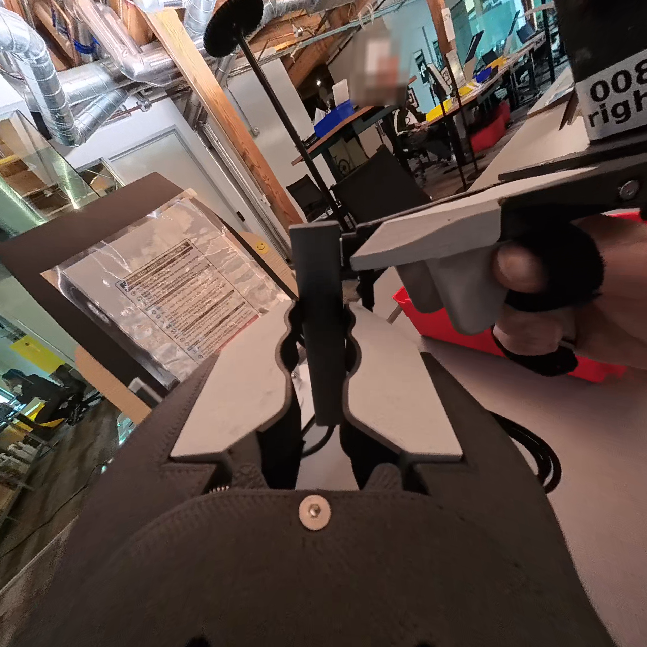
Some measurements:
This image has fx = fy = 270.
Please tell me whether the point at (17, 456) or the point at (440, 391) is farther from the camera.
My answer is the point at (17, 456).

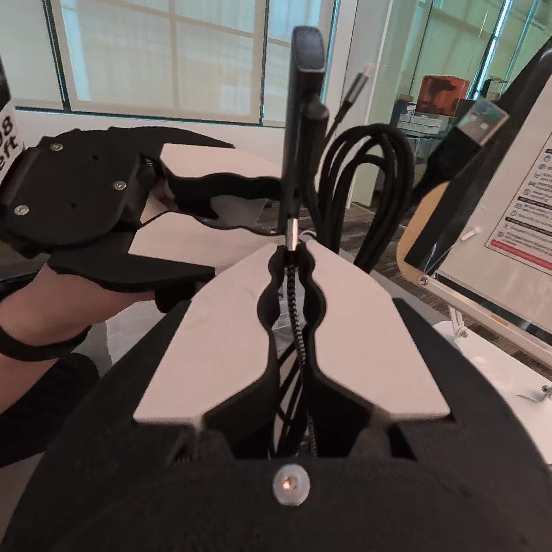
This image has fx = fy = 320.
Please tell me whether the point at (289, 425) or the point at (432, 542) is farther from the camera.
My answer is the point at (289, 425).

